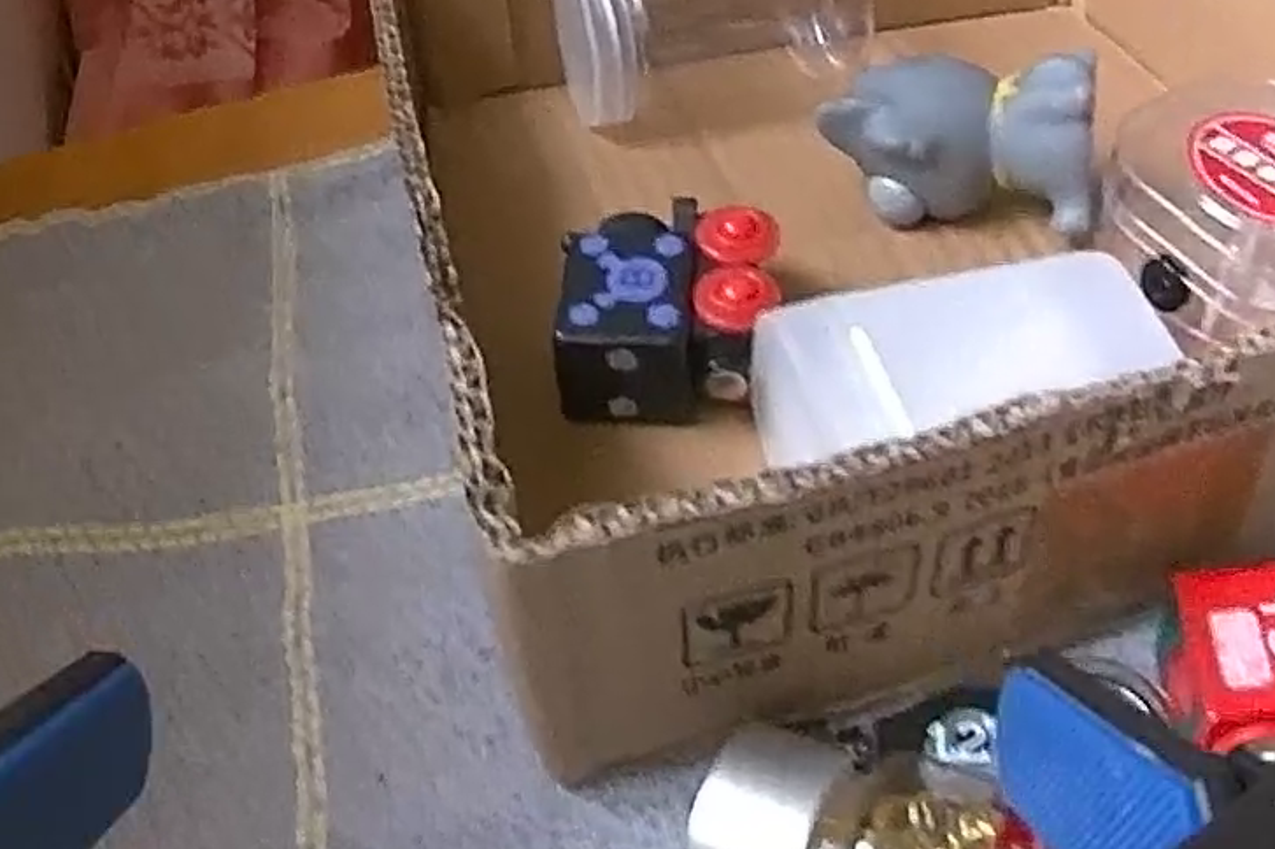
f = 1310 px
Query: If the white container at 876,362 were pushed a little toward the left edge of the frame, would it get farther from the centre?
Options: yes | no
Result: no
Query: With sorted(objs, key=lambda o: -o.x), would the white container at 876,362 appear after or before a detection at the image's centre column?
Options: before | after
Result: before
